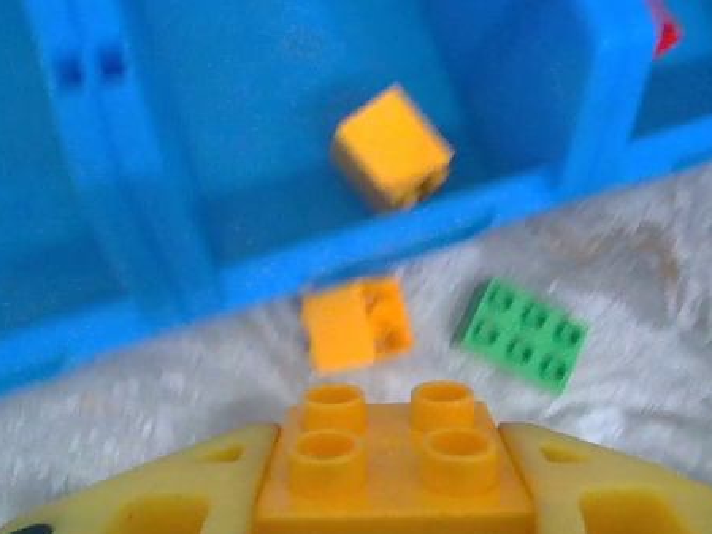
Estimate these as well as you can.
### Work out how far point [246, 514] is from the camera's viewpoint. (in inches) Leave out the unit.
3

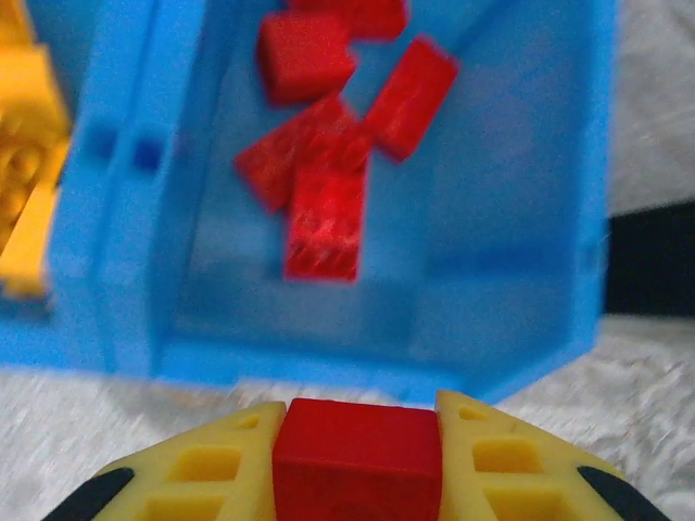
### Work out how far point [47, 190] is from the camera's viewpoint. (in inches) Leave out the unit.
6

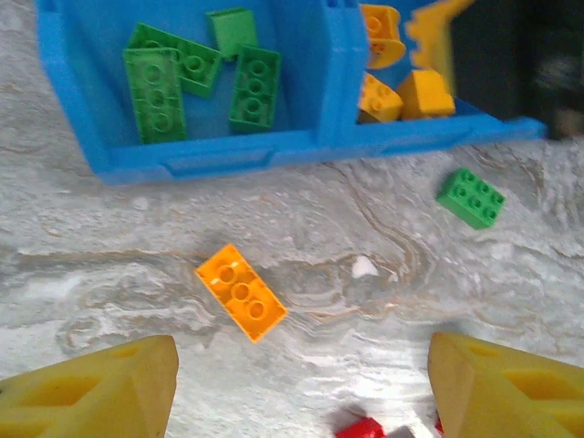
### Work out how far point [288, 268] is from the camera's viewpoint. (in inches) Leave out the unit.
11

